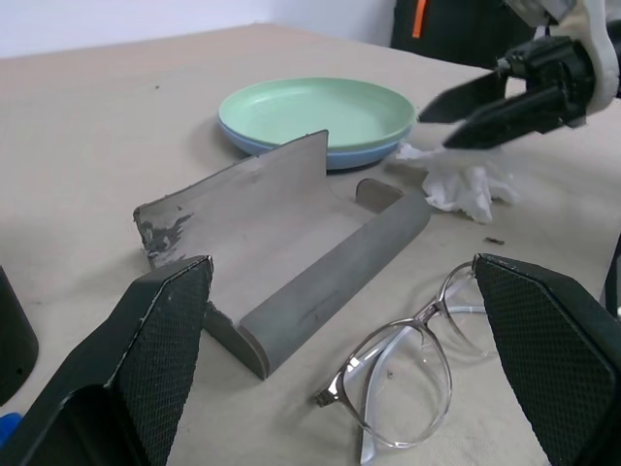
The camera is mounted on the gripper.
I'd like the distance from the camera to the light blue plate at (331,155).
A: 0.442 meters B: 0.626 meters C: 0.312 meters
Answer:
C
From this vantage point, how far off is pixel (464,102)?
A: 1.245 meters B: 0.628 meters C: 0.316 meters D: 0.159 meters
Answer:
C
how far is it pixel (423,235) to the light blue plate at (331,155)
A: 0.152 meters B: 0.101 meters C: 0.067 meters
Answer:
B
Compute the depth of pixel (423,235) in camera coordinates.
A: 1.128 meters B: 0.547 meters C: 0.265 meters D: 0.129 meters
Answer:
C
